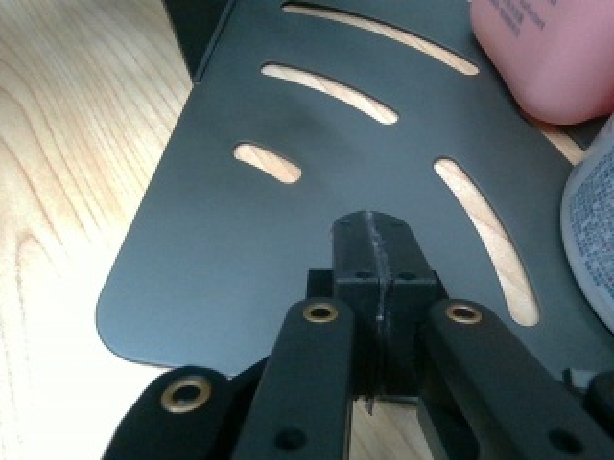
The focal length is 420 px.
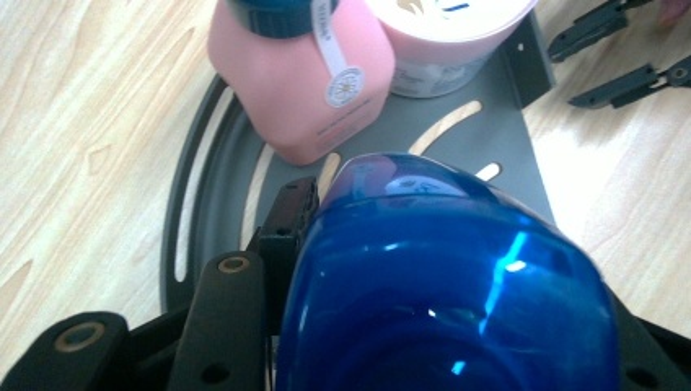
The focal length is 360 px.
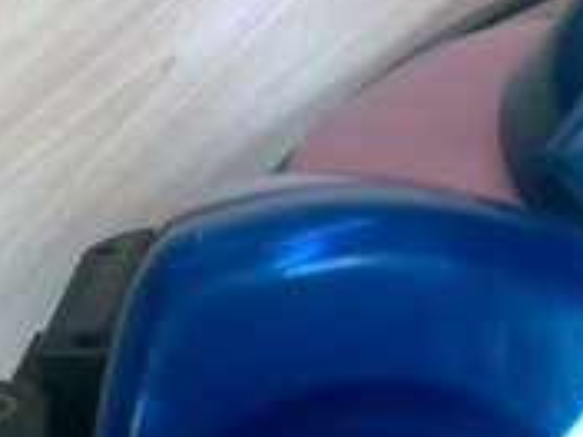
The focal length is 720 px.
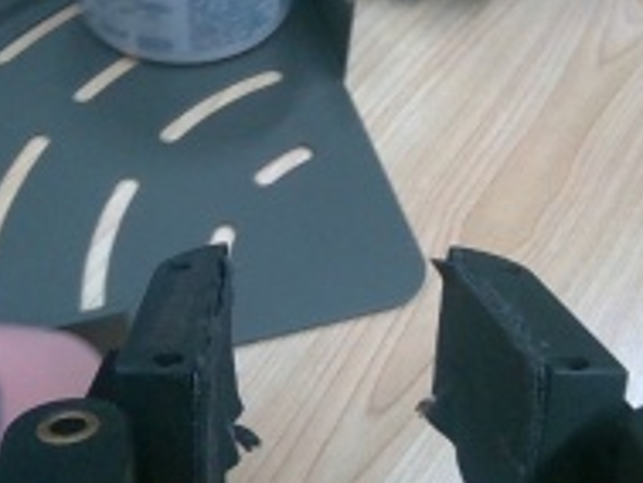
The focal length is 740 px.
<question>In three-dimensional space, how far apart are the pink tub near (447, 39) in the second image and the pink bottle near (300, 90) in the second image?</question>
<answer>Close to 0.070 metres.</answer>
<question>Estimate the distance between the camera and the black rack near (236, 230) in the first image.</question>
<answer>Maybe 0.123 metres.</answer>
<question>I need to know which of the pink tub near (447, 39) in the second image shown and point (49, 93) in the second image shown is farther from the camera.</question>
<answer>Point (49, 93) in the second image shown lies farther out.</answer>
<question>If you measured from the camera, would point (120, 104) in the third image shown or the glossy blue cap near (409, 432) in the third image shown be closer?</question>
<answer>The glossy blue cap near (409, 432) in the third image shown is the nearer one.</answer>
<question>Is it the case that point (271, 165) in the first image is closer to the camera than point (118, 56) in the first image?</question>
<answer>Yes.</answer>
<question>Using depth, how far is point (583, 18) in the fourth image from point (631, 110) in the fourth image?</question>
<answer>About 0.054 metres apart.</answer>
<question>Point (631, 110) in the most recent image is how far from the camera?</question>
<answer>Somewhere near 0.306 metres.</answer>
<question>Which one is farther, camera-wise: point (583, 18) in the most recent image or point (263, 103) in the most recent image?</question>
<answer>I'd go with point (583, 18) in the most recent image.</answer>
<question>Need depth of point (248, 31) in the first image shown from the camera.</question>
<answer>The depth is 0.171 metres.</answer>
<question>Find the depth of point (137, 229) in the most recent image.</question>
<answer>I'd estimate 0.255 metres.</answer>
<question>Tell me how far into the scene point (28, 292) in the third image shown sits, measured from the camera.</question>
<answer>Depth: 0.197 metres.</answer>
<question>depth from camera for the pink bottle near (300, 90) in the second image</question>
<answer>I'd say 0.126 metres.</answer>
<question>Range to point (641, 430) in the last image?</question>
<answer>The camera is 0.073 metres from point (641, 430) in the last image.</answer>
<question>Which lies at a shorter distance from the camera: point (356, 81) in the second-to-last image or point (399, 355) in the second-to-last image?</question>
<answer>Looks like point (399, 355) in the second-to-last image.</answer>
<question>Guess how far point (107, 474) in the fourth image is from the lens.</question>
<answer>Its depth is about 0.064 metres.</answer>
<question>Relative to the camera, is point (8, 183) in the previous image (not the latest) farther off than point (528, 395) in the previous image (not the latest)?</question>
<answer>Yes.</answer>
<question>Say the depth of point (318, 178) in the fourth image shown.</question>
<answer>Around 0.273 metres.</answer>
